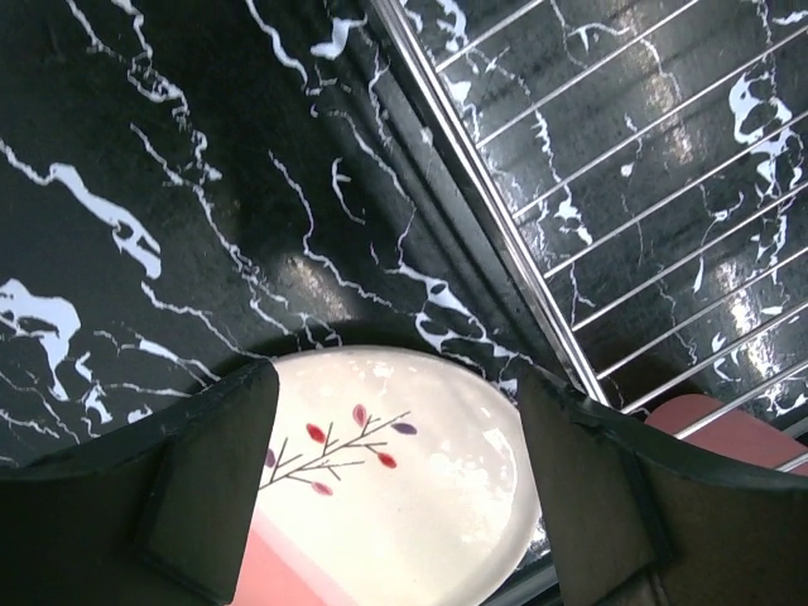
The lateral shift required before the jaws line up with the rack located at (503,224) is 1.7 in to the right.
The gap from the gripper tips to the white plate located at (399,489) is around 5.2 in.
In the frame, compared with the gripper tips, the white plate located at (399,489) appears lower.
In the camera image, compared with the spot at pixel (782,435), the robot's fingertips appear higher.
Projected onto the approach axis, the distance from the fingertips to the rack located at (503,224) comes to 3.4 in.
